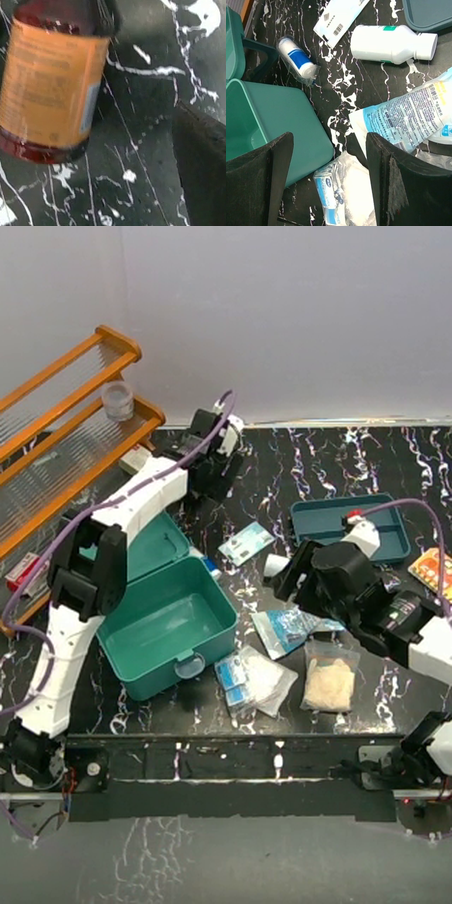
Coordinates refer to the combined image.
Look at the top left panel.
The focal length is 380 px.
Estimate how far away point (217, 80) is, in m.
0.18
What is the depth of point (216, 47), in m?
0.18
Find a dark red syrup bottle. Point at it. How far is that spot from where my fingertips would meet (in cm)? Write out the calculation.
Where the fingertips would meet: at (81, 106), depth ≈ 14.9 cm
Dark red syrup bottle: at (54, 66), depth ≈ 15.4 cm
Ahead = object depth - fingertip depth = 15.4 - 14.9 = 0.5 cm
Right of the fingertips ≈ -1.1 cm
Down from the fingertips ≈ -1.6 cm
Total distance = √(ahead² + right² + down²) = √(0.5² + (-1.1)² + (-1.6)²) = 2.0 cm
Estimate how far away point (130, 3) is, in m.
0.18
